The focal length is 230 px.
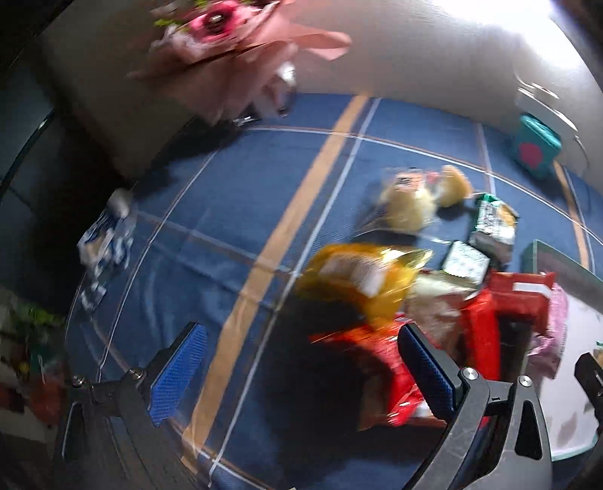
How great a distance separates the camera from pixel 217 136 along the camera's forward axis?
0.390 meters

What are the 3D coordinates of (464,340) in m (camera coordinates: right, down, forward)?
(0.130, 0.065, 0.142)

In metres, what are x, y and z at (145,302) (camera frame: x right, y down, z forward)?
(-0.207, 0.058, 0.256)

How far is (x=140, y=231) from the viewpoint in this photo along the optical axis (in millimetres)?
321

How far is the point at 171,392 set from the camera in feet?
0.221

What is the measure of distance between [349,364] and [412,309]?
0.071 m

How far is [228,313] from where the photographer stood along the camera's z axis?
225 millimetres

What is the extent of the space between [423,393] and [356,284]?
0.081 m

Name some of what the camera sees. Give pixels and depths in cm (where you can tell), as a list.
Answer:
- blue-white packet [106, 245]: 27.3 cm
- pink flower bouquet [234, 38]
- yellow bag [362, 275]: 14.4 cm

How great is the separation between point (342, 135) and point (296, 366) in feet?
1.025

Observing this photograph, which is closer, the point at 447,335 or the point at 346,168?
the point at 447,335

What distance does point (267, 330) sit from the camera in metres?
0.209

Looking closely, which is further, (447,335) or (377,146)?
(377,146)

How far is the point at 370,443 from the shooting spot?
0.475 ft

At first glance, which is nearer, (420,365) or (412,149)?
(420,365)

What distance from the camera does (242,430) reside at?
17.0 cm

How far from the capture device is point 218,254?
260 mm

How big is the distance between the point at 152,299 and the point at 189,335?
21.9 cm
